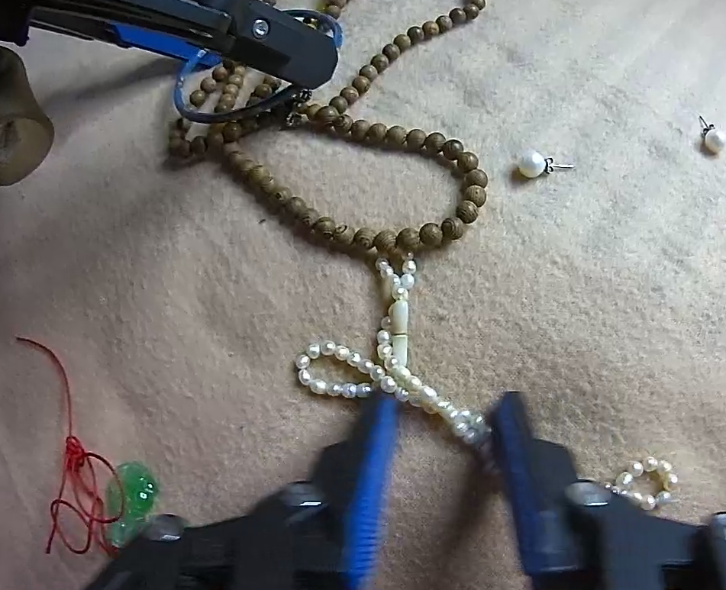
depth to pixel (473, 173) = 134 millimeters
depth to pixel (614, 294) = 121 millimeters
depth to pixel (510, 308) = 125 millimeters
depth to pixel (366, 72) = 158 millimeters
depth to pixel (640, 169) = 132 millimeters
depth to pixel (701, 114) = 134 millimeters
